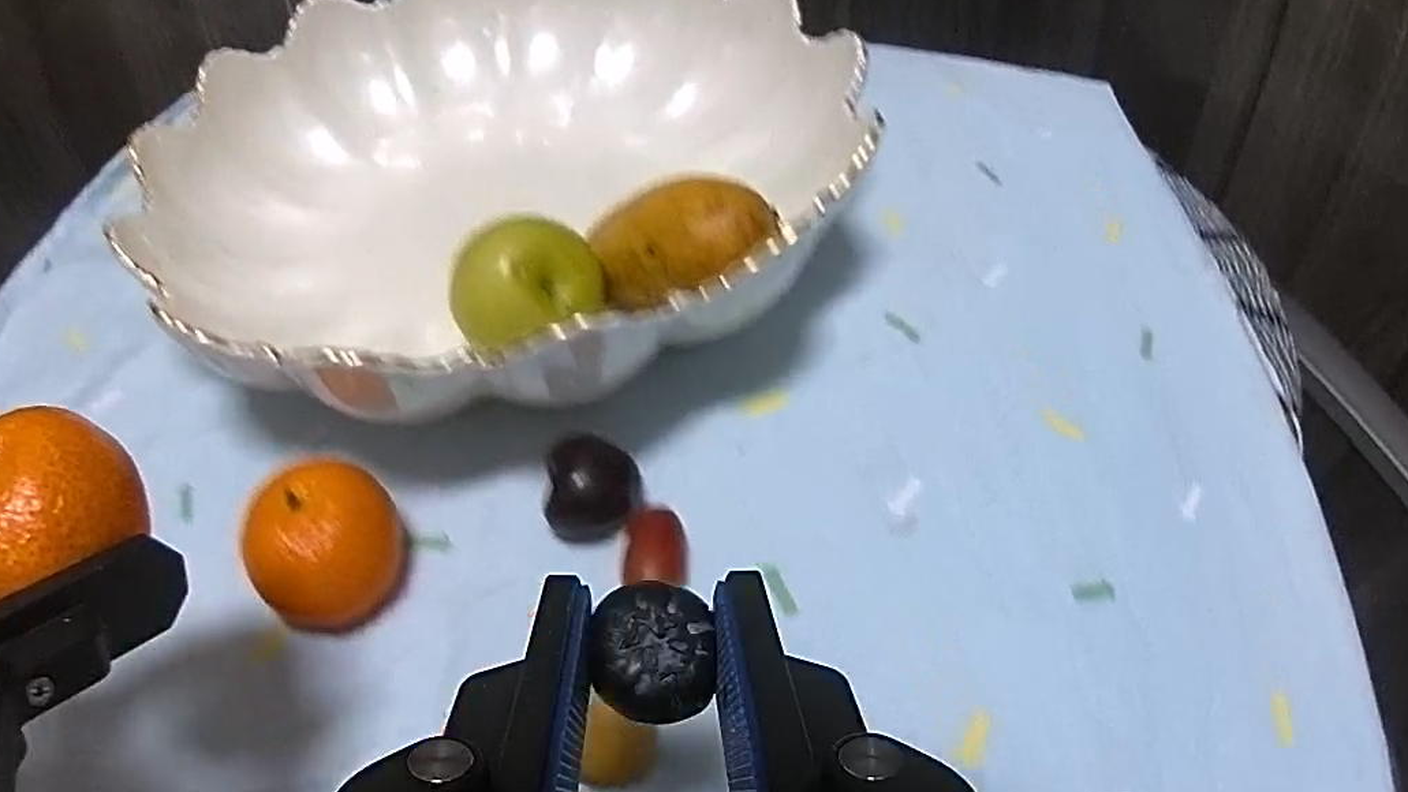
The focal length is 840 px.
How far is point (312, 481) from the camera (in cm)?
20.7
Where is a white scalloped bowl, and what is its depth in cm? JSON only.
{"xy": [329, 174], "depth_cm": 34.9}
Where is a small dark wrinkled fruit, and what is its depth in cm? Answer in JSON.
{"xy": [654, 654], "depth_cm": 10.8}
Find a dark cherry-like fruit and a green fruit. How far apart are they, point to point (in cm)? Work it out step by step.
Dark cherry-like fruit: pixel (594, 488), depth ≈ 22.3 cm
Green fruit: pixel (526, 272), depth ≈ 24.1 cm
Difference in the image plane ≈ 6.3 cm
Depth difference = 24.1 - 22.3 = 1.8 cm
Total distance = sqrt(difference in the image plane^2 + depth difference^2) = sqrt(6.3^2 + 1.8^2) = 6.6 cm
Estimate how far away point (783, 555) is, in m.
0.225
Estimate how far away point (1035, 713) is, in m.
0.184
